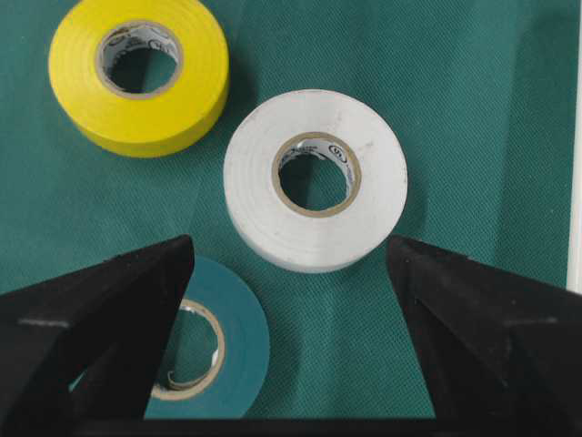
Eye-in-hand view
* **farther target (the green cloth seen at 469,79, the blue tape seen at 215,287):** green cloth
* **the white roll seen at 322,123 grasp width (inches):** 2.9
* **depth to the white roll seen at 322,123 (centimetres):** 24.5
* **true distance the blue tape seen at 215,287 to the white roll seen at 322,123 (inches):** 3.2
